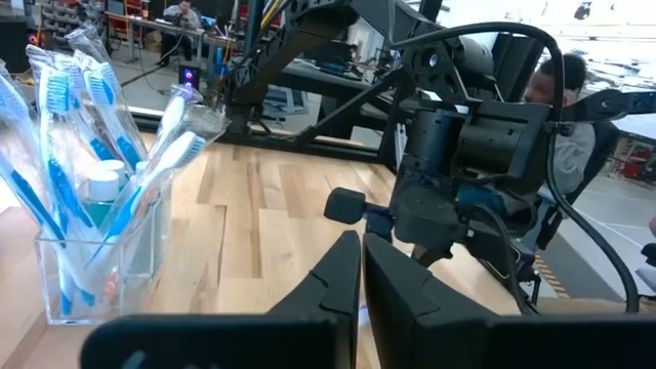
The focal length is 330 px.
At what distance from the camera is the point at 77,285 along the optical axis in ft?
0.860

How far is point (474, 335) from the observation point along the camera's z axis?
4.0 centimetres

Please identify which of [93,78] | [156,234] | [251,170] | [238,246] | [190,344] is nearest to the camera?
[190,344]

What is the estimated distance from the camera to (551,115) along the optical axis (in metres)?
0.265

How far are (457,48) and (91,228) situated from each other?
35.2cm

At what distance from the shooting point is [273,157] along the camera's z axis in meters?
0.692

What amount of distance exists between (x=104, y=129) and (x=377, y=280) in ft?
0.982

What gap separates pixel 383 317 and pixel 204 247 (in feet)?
1.135

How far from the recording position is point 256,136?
2.405 feet

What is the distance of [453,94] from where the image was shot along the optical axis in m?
0.298

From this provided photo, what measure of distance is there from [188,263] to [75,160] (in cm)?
14.7

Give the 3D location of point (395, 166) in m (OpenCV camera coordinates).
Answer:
(0.157, -0.052, 0.815)

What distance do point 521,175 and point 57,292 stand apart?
38.2cm

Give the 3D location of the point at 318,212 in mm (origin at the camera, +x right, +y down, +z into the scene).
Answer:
(-20, 39, 527)

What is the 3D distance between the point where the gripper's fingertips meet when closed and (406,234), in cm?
19.7

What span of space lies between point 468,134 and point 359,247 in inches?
9.45

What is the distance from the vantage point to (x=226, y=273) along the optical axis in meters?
0.354

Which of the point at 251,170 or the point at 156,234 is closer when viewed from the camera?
the point at 156,234

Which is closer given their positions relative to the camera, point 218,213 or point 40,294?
point 40,294

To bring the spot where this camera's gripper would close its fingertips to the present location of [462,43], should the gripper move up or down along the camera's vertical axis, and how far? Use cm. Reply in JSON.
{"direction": "up", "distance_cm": 15.0}

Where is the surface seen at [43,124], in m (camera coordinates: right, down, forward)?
(-0.209, -0.046, 0.238)

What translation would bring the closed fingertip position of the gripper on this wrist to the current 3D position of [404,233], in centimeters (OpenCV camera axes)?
(5.6, 2.2, 18.9)

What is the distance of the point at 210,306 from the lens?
0.308 meters

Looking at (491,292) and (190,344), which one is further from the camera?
(491,292)

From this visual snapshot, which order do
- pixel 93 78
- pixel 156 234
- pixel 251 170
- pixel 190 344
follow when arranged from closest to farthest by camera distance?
pixel 190 344, pixel 93 78, pixel 156 234, pixel 251 170

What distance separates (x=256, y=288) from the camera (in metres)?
0.343

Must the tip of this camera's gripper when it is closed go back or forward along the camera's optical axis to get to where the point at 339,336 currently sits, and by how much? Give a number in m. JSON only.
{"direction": "back", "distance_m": 0.073}
